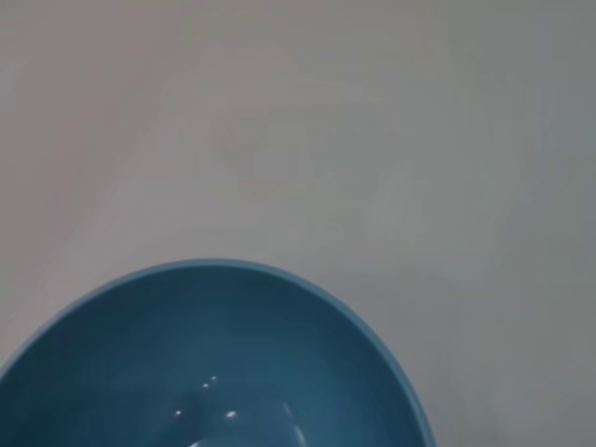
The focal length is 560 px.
Guess how far the surface at (400, 162) is from the lens. Answer: 0.324 metres.
Depth estimate for the surface at (462, 123), please. Answer: 0.332 metres.
What's the camera's distance to the surface at (52, 232)? Answer: 0.329 metres.
Compared with the surface at (120, 71), is the surface at (526, 175) closer to the camera? Answer: Yes.
